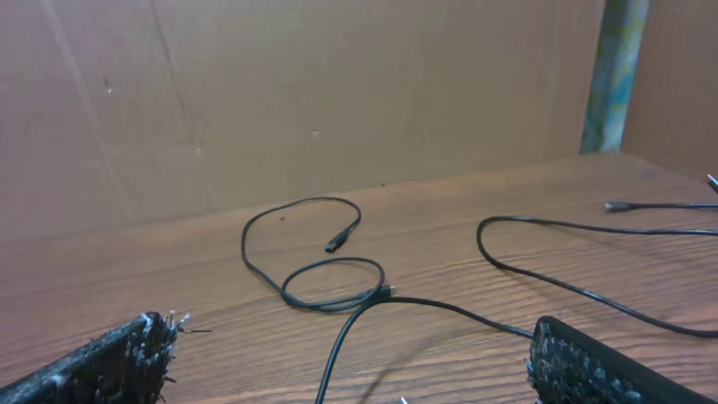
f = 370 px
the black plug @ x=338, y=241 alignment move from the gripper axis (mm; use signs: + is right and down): -25, 178
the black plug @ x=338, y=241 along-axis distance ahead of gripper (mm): 343
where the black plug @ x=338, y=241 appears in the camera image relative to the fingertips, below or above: above
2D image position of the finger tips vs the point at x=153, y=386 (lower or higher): higher
